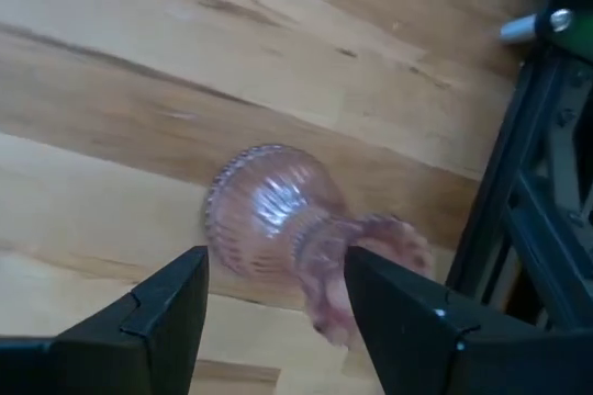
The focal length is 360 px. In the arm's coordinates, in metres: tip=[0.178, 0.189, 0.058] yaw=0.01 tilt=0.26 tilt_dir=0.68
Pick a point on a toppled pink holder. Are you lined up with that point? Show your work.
Toppled pink holder: pixel (282, 229)
Where the gripper would land: (245, 211)
Offset right in the image ≈ 0.017 m
Offset up in the image ≈ -0.009 m
Image right, in the arm's axes = (cos(yaw), sin(yaw)) = (cos(0.01), sin(0.01)) = (1.000, 0.010)
Image up, in the arm's axes = (-sin(yaw), cos(yaw)) = (-0.010, 1.000)
Move = offset right · image right + offset up · image up = 0.017 · (1.000, 0.010) + (-0.009) · (-0.010, 1.000) = (0.017, -0.009) m
New position = tip + move = (0.178, 0.189) + (0.017, -0.009) = (0.195, 0.180) m
Length of the move = √(0.017² + (-0.009)²) = 0.019 m
Lined up (within 0.02 m)? 0.019 < 0.02, so yes
